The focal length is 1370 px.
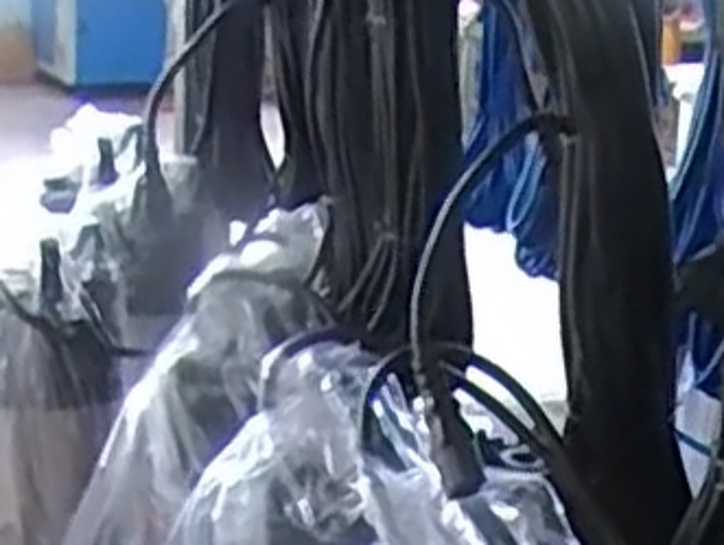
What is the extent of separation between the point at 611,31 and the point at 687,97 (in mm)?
49

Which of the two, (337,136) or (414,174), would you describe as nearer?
(414,174)

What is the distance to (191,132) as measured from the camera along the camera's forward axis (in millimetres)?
1226

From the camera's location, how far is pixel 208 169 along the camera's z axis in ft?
4.109

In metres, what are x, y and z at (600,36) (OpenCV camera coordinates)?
(0.112, -0.111, 0.643)

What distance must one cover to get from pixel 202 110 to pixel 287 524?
21.70 inches

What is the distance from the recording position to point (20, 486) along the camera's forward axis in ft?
3.333

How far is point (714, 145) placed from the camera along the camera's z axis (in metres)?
0.650

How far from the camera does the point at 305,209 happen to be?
43.74 inches

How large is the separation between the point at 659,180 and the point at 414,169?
0.272 m

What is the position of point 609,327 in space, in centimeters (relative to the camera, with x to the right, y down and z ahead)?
(12.5, 2.8, 69.5)

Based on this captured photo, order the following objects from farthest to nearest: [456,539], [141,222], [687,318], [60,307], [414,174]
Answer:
1. [141,222]
2. [60,307]
3. [414,174]
4. [687,318]
5. [456,539]

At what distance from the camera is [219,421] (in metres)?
0.873

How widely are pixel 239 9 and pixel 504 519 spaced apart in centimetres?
59.5

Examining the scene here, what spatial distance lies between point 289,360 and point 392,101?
8.28 inches

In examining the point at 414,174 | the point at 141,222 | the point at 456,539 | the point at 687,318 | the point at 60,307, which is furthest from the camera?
the point at 141,222

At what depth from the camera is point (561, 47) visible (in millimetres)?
658

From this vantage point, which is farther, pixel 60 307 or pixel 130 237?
pixel 130 237

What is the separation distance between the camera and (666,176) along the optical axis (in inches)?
26.05

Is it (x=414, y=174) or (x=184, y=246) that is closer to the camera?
(x=414, y=174)

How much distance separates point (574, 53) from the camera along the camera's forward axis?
0.643 m

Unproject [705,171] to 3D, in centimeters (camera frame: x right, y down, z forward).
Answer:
(16.6, -4.9, 65.8)

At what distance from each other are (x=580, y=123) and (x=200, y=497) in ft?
0.994
